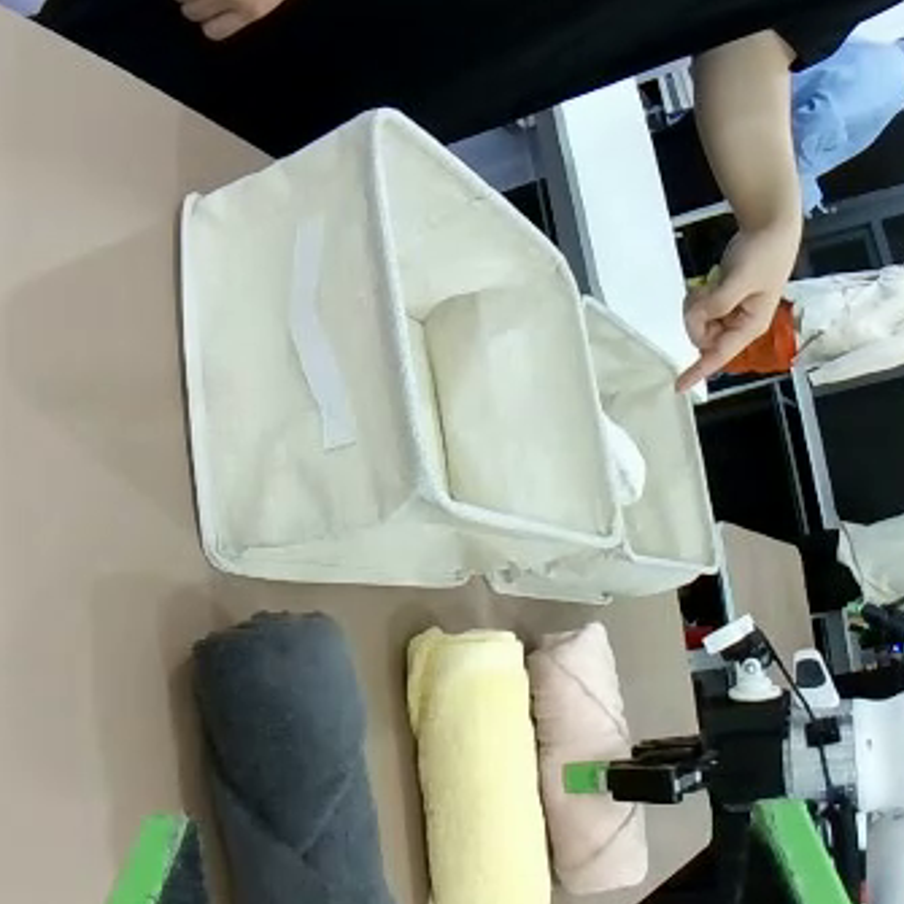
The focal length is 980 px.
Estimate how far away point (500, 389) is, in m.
0.702
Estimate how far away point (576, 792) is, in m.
0.737
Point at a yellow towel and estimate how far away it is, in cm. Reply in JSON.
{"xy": [468, 686], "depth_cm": 59.6}
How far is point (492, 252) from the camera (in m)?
0.643
